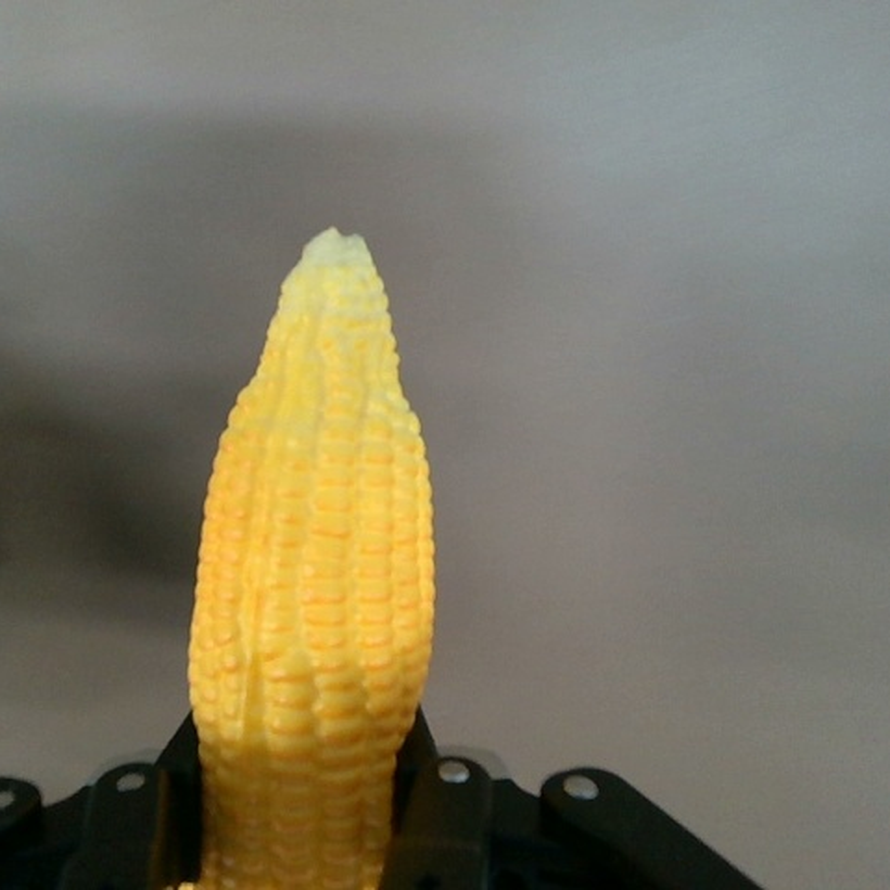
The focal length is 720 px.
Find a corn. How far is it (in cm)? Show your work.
Pixel: (310, 638)
Endpoints: (201, 559), (432, 559)
Span in pixels = 432 - 201 = 231 px
True span ≈ 4.0 cm
Distance = focal length × true span / span in pixels = 720 × 4.0 / 231 = 12.5 cm
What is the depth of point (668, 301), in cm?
29.1
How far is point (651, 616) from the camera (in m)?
0.347
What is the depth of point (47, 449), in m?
0.366
